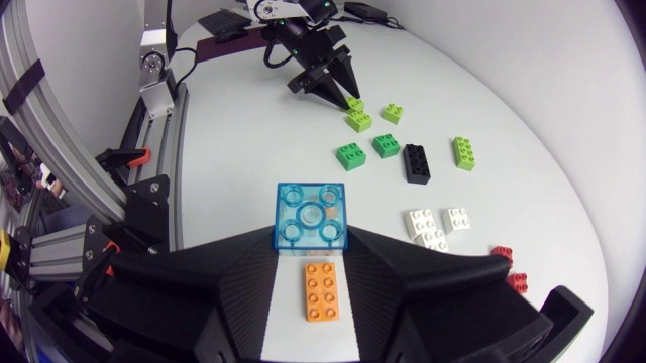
Q: open gripper how much for the blue brick?
A) 0.4 centimetres
B) 3.3 centimetres
C) 1.7 centimetres
D) 0.9 centimetres
A: B
Q: What's the distance to the blue brick from the camera position?
A) 91.8 centimetres
B) 21.8 centimetres
C) 10.6 centimetres
D) 44.8 centimetres
A: C
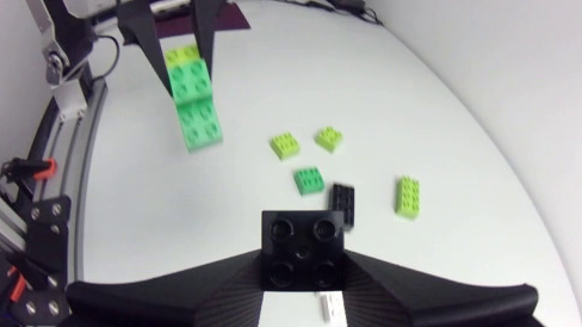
Q: open gripper how much for the black brick?
A) 1.9 centimetres
B) 3.1 centimetres
A: B
Q: What's the distance to the black brick from the camera position?
A) 10.0 centimetres
B) 5.0 centimetres
A: A
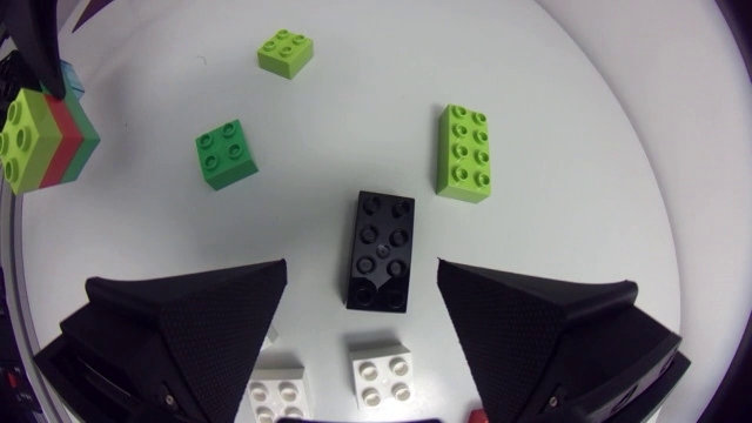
Q: open gripper how much for the loose black brick?
A) 1.4 centimetres
B) 0.9 centimetres
C) 3.1 centimetres
D) 2.1 centimetres
A: C
Q: What's the distance to the loose black brick from the camera position?
A) 22.1 centimetres
B) 13.7 centimetres
C) 35.5 centimetres
A: B
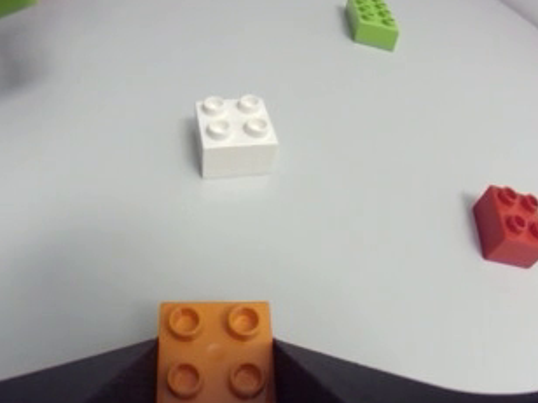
Q: open gripper how much for the white brick @ [238, 133]?
A) 1.7 centimetres
B) 0.9 centimetres
C) 3.3 centimetres
D) 6.2 centimetres
A: C
Q: What's the distance to the counter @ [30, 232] from the camera position?
A) 15.3 centimetres
B) 31.7 centimetres
A: A
